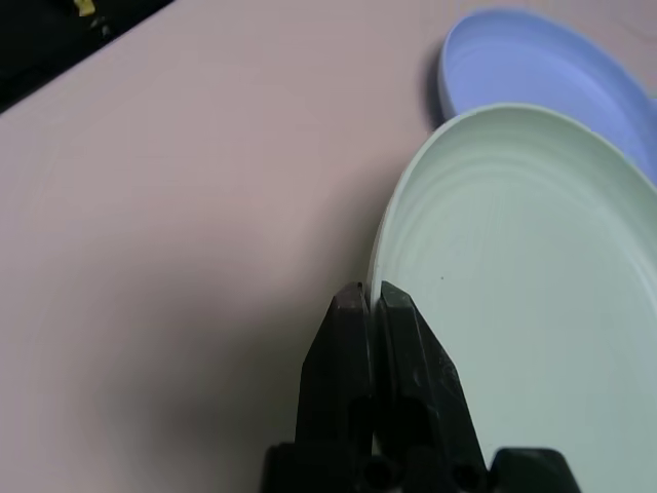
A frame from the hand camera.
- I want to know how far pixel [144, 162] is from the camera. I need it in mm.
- about 184 millimetres
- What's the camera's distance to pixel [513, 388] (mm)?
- about 151 millimetres
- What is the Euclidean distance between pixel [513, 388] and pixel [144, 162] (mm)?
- about 184 millimetres
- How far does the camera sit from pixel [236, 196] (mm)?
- about 191 millimetres
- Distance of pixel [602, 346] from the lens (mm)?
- about 168 millimetres
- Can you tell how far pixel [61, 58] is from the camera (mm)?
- about 199 millimetres
